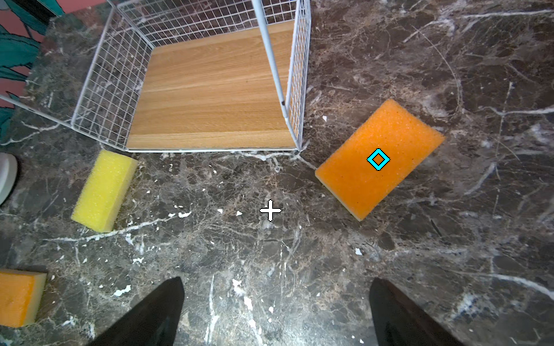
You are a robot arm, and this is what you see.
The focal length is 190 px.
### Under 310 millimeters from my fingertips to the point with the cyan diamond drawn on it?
yes

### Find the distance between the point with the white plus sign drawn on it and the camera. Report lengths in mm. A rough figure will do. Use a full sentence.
From where the picture was taken, the point with the white plus sign drawn on it is about 249 millimeters away.

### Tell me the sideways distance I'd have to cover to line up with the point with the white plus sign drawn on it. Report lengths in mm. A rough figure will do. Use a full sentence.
Measured left/right from the fingertips, the point with the white plus sign drawn on it sits 3 millimeters left.

